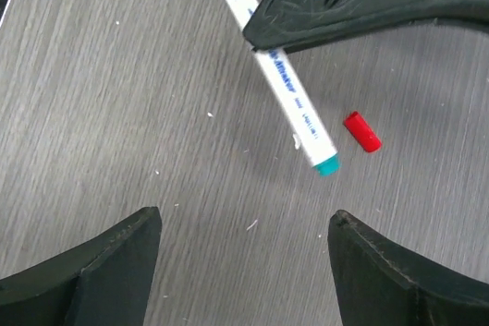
> What distance along the pointing axis separates the jaws from the red cap near (360,130)? No need to be exact.
5 in
> Would the teal-tipped white pen near (317,146) remain out ahead of the end effector after it moves 0.9 in forward?
Yep
> aim check on the teal cap near (327,167), tolerance 0.7 in
Nope
> The gripper must shift which way to line up with the red cap near (360,130), left or right?
Right
